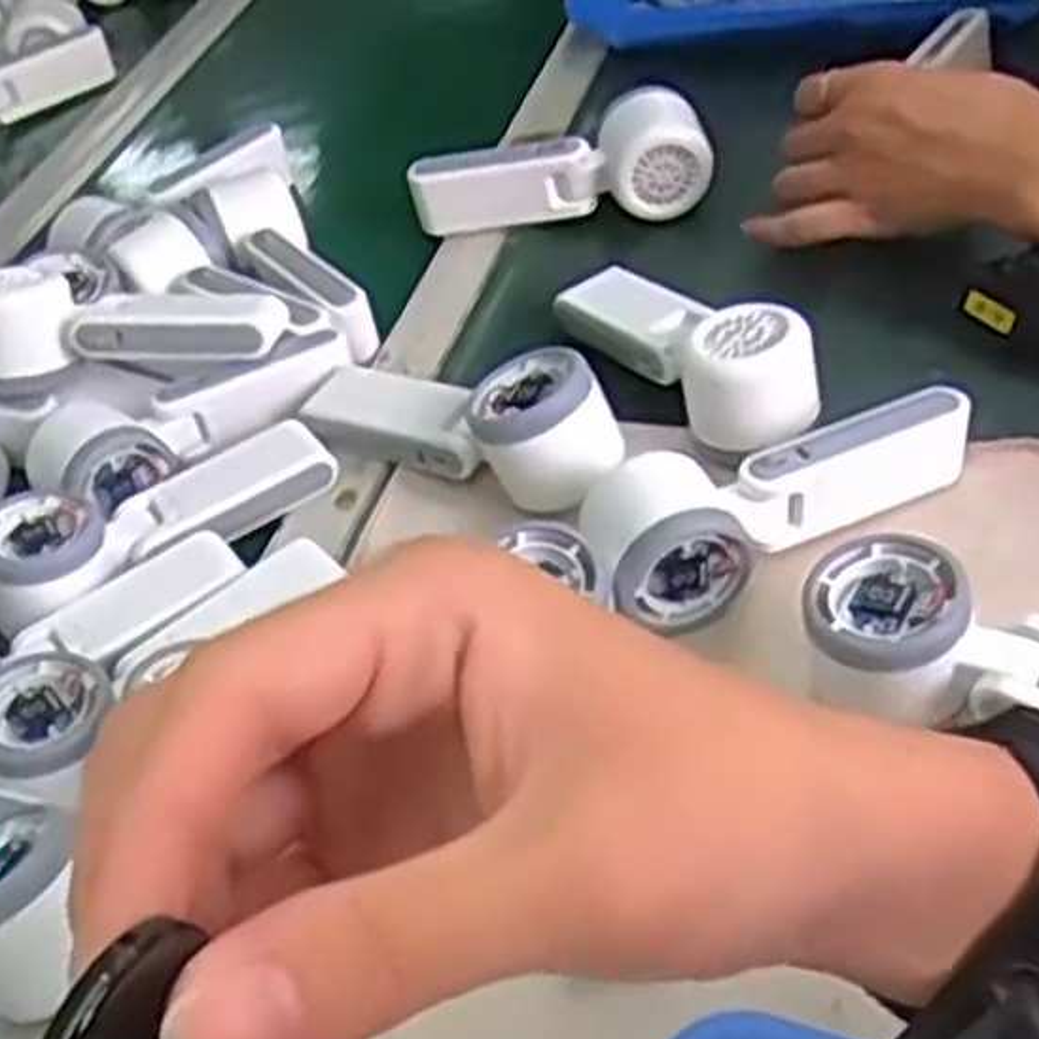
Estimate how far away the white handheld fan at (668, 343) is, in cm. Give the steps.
Endpoints: (557, 321), (818, 383)
Physical size: about 12.7 cm
Size in pixels = sqrt((818 - 557)^2 + (383 - 321)^2) = 268 px
Focal length: about 1370 px
Distance = focal length * physical size / size in pixels = 1370 * 12.7 / 268 = 64.9 cm
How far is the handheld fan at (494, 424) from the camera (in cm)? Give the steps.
Endpoints: (309, 426), (606, 397)
Physical size: about 14.0 cm
Size in pixels = sqrt((606 - 309)^2 + (426 - 397)^2) = 298 px
Distance = focal length * physical size / size in pixels = 1370 * 14.0 / 298 = 64.4 cm
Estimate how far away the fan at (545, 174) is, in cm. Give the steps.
Endpoints: (423, 230), (708, 136)
Physical size: about 16.9 cm
Size in pixels = sqrt((708 - 423)^2 + (230 - 136)^2) = 300 px
Distance = focal length * physical size / size in pixels = 1370 * 16.9 / 300 = 77.2 cm
